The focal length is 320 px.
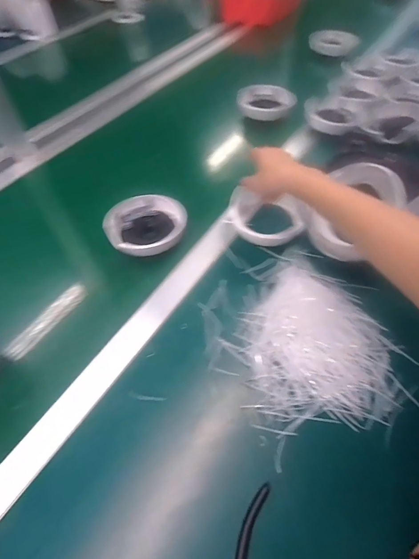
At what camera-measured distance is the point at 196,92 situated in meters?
1.023

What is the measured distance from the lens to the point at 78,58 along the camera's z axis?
1166 millimetres

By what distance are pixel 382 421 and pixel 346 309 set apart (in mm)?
146

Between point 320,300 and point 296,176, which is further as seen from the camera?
point 320,300

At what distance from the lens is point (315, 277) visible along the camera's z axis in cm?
47.4

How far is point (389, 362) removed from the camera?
0.399 meters

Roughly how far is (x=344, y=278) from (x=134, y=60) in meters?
1.242

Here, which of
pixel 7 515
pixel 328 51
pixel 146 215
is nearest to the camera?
pixel 7 515

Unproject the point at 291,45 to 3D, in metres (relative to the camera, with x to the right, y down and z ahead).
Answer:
(0.310, -0.888, 1.208)

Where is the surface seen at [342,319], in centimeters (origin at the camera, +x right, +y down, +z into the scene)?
(18.1, 5.4, 43.3)

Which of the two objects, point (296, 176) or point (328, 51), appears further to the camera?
point (328, 51)

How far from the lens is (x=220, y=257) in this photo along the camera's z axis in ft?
1.628

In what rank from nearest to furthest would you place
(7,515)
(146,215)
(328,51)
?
(7,515) → (146,215) → (328,51)

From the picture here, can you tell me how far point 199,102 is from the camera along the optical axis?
3.431 ft

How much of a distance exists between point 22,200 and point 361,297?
80.1 cm

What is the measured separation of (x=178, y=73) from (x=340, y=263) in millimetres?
843

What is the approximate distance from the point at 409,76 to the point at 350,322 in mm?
671

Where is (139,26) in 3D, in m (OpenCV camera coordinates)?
(-0.260, -0.944, 1.189)

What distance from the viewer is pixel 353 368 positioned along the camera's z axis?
0.391m

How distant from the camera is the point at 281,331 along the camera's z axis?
0.416m

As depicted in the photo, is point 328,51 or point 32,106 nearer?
point 328,51

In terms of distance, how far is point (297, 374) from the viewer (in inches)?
15.17

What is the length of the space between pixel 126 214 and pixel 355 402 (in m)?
0.428
